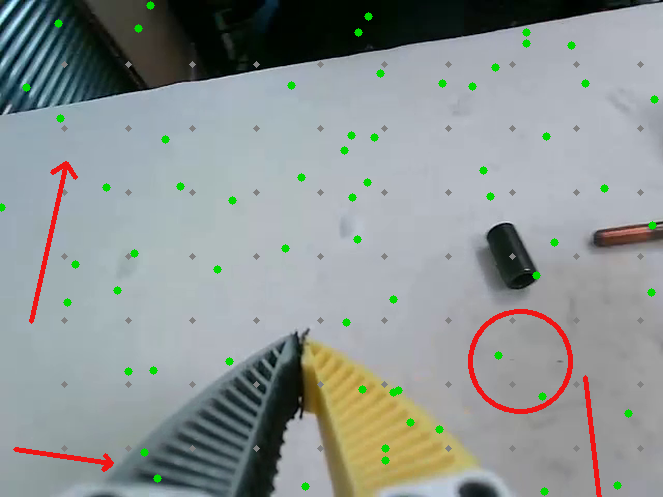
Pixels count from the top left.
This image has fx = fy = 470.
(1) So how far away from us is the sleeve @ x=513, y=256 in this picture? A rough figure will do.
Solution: Its depth is about 252 mm.
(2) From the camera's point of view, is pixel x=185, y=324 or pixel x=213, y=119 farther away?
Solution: Pixel x=213, y=119 lies farther out.
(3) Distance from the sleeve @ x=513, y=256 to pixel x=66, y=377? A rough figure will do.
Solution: About 256 mm apart.
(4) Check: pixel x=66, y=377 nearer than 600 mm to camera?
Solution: Yes
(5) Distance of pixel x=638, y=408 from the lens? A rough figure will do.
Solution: About 210 mm from the camera.
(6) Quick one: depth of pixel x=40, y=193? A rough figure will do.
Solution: Pixel x=40, y=193 sits about 363 mm away.
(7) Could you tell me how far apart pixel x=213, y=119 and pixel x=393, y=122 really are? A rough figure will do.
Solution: Estimated: 149 mm.
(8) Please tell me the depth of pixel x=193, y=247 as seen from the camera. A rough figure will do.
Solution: It's roughly 307 mm from the lens.
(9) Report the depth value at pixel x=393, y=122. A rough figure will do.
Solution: Close to 350 mm.
